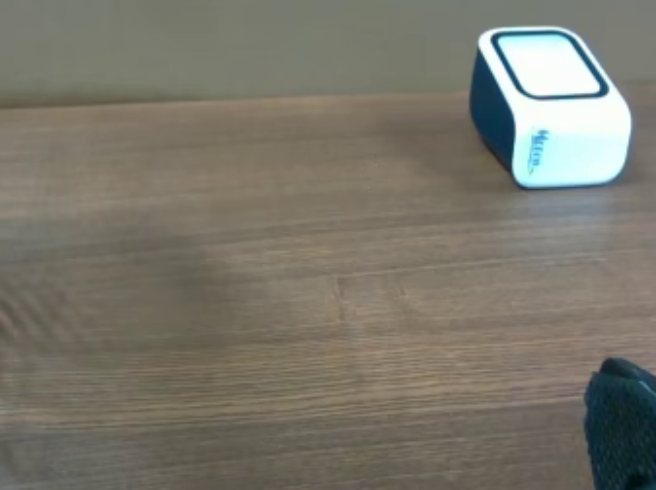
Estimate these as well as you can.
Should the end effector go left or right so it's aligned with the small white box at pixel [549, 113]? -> right
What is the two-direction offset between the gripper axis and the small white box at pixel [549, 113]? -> 20.1 cm right; 8.6 cm down
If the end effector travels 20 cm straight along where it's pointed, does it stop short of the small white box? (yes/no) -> yes
